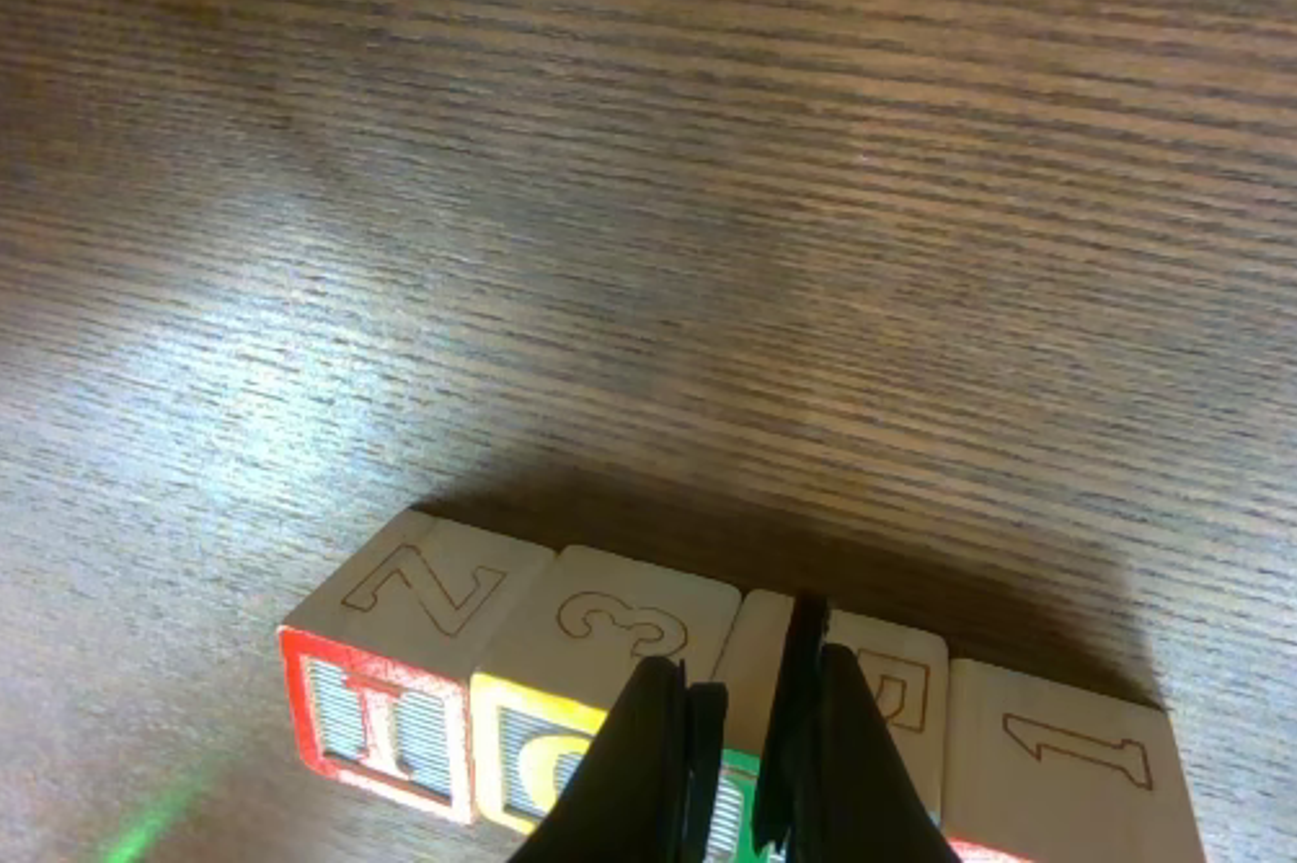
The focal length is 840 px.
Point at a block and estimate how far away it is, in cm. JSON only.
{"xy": [383, 639], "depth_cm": 11.6}
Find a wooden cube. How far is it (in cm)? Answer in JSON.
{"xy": [1068, 794], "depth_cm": 10.1}
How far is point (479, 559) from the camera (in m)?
0.132
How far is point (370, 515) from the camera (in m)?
0.146
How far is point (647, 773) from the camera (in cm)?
6.4
